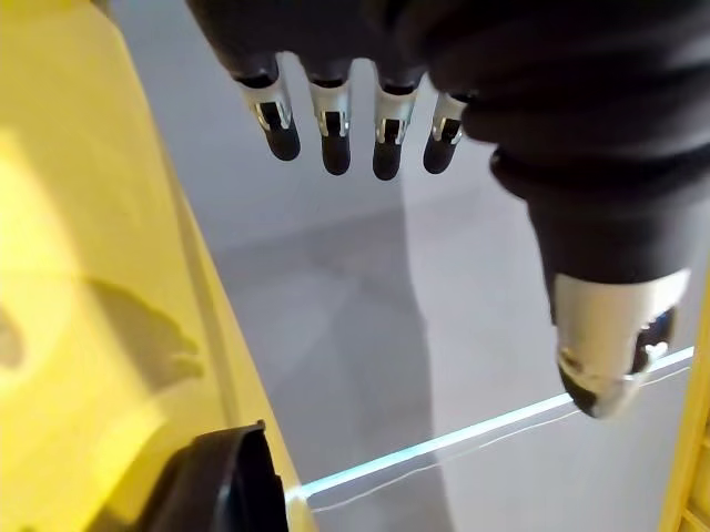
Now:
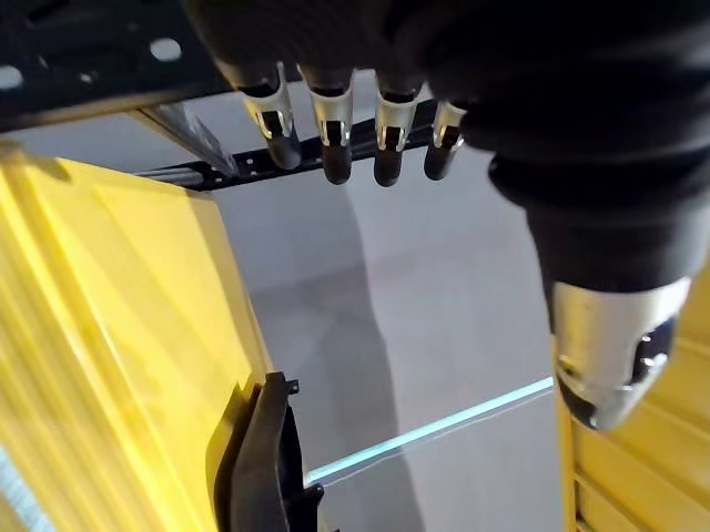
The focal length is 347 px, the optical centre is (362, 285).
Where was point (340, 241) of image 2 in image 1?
[366, 167]
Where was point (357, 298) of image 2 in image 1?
[389, 261]
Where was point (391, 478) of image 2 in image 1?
[421, 494]
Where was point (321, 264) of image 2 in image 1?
[335, 205]
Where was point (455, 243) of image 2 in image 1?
hidden
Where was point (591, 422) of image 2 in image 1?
on the gripper
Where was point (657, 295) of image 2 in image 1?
on the gripper
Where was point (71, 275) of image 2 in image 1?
out of view
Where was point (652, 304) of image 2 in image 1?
on the gripper
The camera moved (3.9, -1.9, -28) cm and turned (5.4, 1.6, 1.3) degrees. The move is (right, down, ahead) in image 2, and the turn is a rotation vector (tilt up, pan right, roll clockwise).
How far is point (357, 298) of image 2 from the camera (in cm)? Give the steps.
Match in image 1: (389, 261)
Lens distortion: small
Without the rotation = (389, 261) rotated by (-5.4, -1.6, -1.3) degrees = (379, 293)
Disparity in x = 379 - 357 = 22 px
Pixels from centre = 379 - 362 = 17 px
Depth = (focal length · move right - pixels from centre · move ahead) / disparity = (347 · 3.9 - 17 · (-28)) / 22 = (1353.3 - (-476)) / 22 = 1829.3 / 22 = 83.1 cm
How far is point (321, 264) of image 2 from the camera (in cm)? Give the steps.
Match in image 1: (335, 205)
Lens distortion: small
Without the rotation = (335, 205) rotated by (-5.4, -1.6, -1.3) degrees = (324, 239)
Disparity in y = 239 - 264 = -25 px
Pixels from centre = 239 - 285 = -46 px
Depth = (focal length · move down - pixels from centre · move ahead) / disparity = (347 · (-1.9) - (-46) · (-28)) / (-25) = (-659.3 - 1288) / (-25) = -1947.3 / (-25) = 77.9 cm
